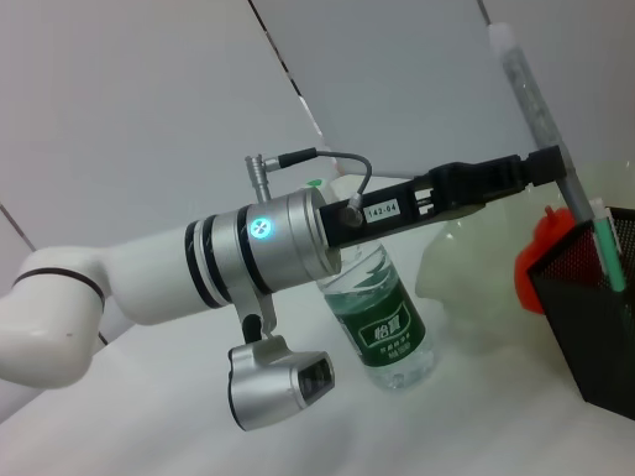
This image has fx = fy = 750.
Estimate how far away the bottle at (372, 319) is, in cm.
58.3
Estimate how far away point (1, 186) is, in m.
0.874
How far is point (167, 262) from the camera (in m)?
0.467
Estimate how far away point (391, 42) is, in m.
0.839
